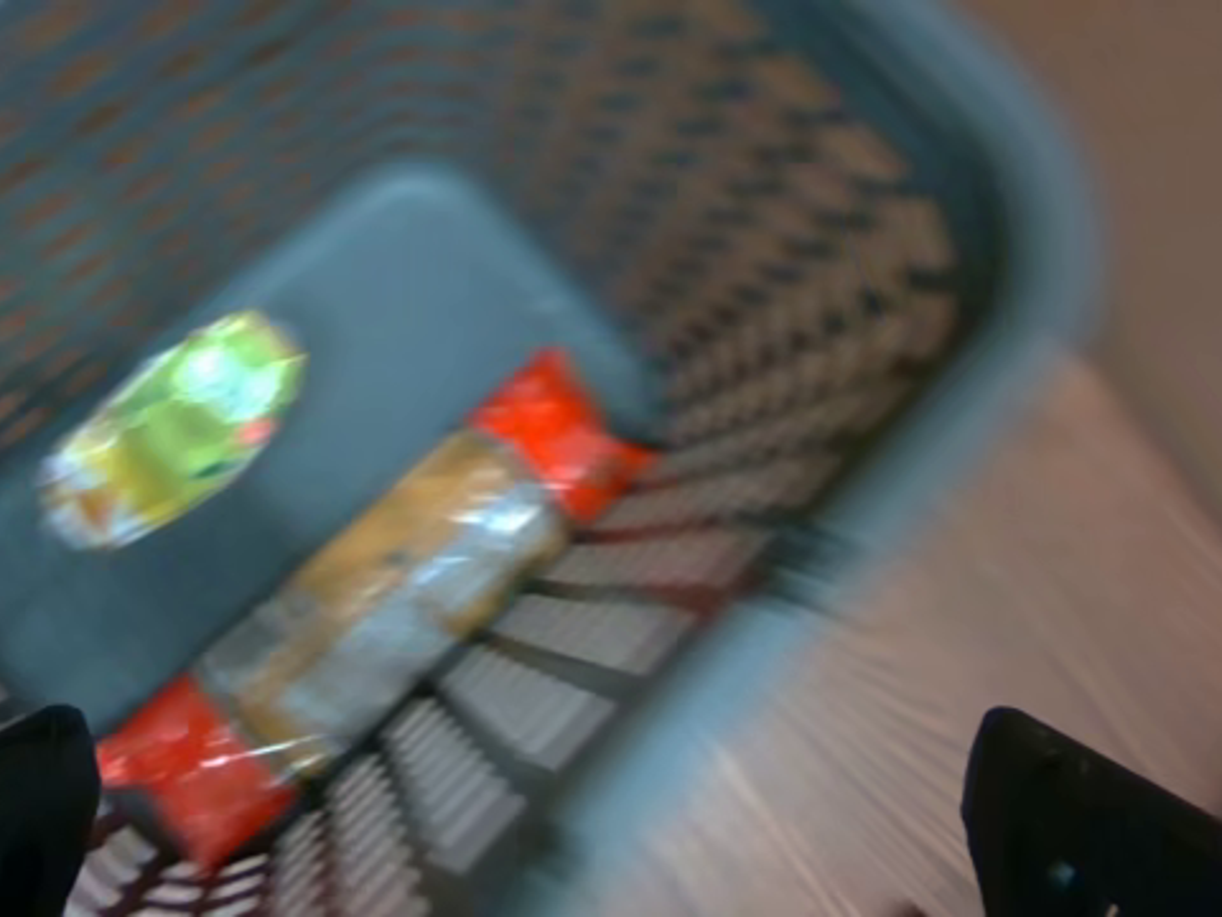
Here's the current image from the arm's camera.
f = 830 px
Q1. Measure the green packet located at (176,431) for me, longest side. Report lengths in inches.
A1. Probably 5.5 inches.

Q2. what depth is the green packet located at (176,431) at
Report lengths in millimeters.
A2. Maybe 395 millimeters.

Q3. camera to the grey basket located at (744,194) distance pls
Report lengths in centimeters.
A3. 34.0 centimeters.

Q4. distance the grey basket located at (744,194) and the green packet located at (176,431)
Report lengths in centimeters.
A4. My estimate is 27.9 centimeters.

